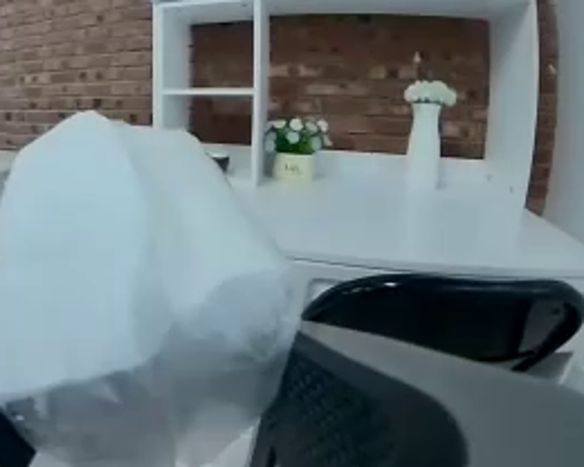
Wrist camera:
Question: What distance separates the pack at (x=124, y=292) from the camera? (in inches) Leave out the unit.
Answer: 2.2

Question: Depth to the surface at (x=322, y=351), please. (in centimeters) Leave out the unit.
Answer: 8.1

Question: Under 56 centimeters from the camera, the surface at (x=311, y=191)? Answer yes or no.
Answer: No.

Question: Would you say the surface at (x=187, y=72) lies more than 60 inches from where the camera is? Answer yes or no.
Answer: No.

